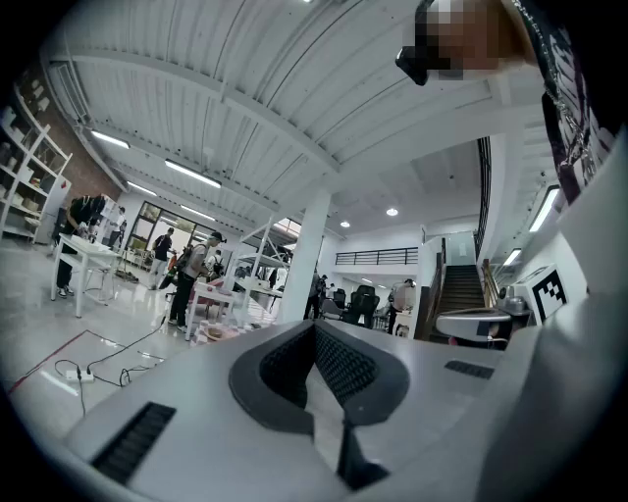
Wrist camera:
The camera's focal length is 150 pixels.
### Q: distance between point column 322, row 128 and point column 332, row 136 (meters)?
0.156 meters

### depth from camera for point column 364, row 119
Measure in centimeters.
123.5 centimeters

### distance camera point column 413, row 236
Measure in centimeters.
622.0 centimeters

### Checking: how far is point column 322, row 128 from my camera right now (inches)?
57.7 inches

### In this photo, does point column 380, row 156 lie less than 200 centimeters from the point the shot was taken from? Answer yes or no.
Yes

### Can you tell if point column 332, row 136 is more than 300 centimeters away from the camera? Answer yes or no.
No

